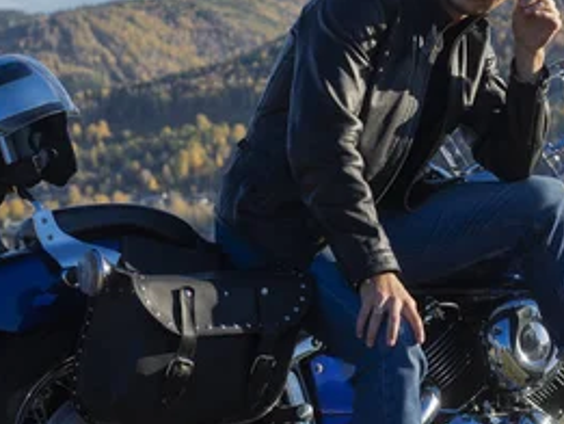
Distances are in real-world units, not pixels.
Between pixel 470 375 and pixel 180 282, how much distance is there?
0.96m

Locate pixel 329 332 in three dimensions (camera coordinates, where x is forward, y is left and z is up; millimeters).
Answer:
(3626, -120, -304)

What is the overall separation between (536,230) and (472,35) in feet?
1.92

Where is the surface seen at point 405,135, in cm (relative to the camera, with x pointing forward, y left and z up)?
(376, -32, 20)

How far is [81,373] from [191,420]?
32 centimetres

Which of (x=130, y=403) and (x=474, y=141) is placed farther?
(x=474, y=141)

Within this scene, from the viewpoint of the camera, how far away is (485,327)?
4.00 metres

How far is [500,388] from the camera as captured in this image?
4009mm

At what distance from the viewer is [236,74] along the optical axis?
7100 centimetres

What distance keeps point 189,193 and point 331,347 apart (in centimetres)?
3747

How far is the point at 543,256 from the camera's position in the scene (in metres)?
3.77

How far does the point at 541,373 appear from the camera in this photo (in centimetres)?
399

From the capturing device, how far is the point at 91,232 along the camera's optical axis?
3758mm

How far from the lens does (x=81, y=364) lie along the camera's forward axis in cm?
347

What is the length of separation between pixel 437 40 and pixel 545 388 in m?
1.08

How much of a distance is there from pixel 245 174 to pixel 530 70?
844 millimetres

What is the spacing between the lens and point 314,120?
3.50 meters

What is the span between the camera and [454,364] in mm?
4029

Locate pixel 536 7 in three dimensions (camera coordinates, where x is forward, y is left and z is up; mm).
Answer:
(3713, -653, 523)
